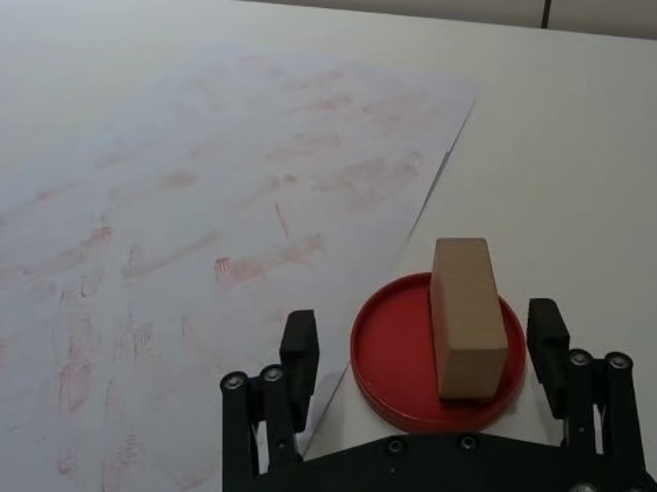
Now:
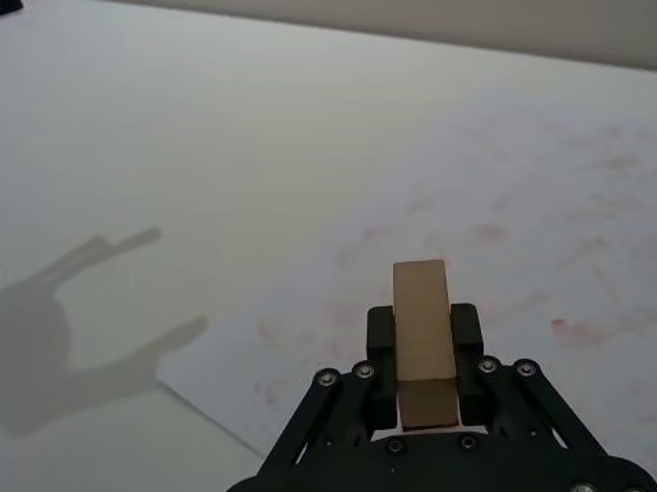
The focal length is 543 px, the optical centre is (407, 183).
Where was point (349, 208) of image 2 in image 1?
[28, 170]
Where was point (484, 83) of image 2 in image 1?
[217, 31]
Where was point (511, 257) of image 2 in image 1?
[193, 203]
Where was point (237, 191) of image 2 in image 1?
out of view
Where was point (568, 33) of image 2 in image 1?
out of view
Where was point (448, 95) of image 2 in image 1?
[175, 45]
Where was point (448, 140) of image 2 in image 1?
[161, 91]
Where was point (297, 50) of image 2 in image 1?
[16, 4]
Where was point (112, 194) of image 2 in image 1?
out of view
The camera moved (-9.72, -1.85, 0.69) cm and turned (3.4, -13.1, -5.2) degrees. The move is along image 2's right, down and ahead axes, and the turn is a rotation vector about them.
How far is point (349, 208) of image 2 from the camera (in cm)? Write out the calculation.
Same point in image 1: (28, 170)
Lens distortion: small
Corrected for the turn = (28, 170) rotated by (-3.4, 13.1, 5.2) degrees = (191, 177)
Shift in x = 191 - 349 = -158 px
Pixels from centre = 191 - 407 = -216 px
Depth = (focal length * move right - pixels from centre * move ahead) / shift = (543 * (-9.72) - (-216) * 0.69) / (-158) = (-5277.96 - (-149.04)) / (-158) = -5128.92 / (-158) = 32.5 cm
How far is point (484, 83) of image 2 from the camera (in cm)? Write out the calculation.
Same point in image 1: (217, 31)
Lens distortion: small
Corrected for the turn = (217, 31) rotated by (-3.4, 13.1, 5.2) degrees = (362, 62)
Shift in x = 362 - 484 = -122 px
Pixels from centre = 362 - 407 = -45 px
Depth = (focal length * move right - pixels from centre * move ahead) / shift = (543 * (-9.72) - (-45) * 0.69) / (-122) = (-5277.96 - (-31.05)) / (-122) = -5246.91 / (-122) = 43.0 cm
